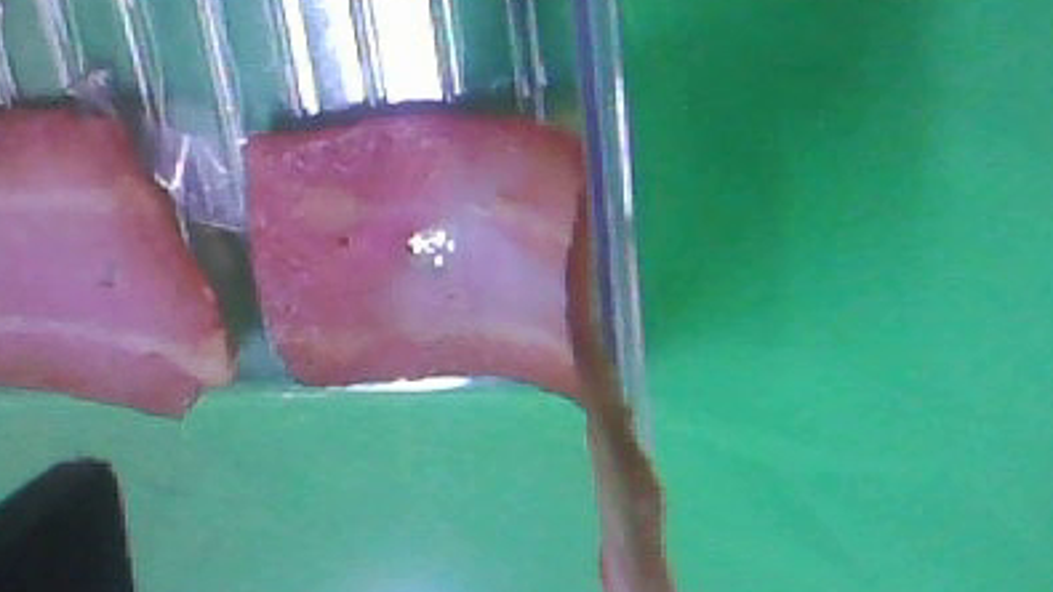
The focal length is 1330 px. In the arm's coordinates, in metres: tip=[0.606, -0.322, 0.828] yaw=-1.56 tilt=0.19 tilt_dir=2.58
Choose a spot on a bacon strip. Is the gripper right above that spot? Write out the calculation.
Bacon strip: at (3, 249)
Going straight down, the gripper lands at: (583, 531)
Gap right in the picture ≈ -0.091 m
Gap up in the picture ≈ -0.022 m (measured parallel to the ground, though from here the point appears above the landing spot)
Picture right, in the arm's axes = (cos(yaw), sin(yaw)) = (cos(-1.56), sin(-1.56)) = (0.011, -1.000)
Picture up, in the arm's axes = (-sin(yaw), cos(yaw)) = (1.000, 0.011)
Move = gap right · picture right + gap up · picture up = -0.091 · (0.011, -1.000) + (-0.022) · (1.000, 0.011) = (-0.023, 0.091) m
Target = tip + move = (0.606, -0.322) + (-0.023, 0.091) = (0.583, -0.231) m
Length of the move = √((-0.023)² + 0.091²) = 0.094 m
Lined up (within 0.02 m)? 0.094 ≥ 0.02, so no
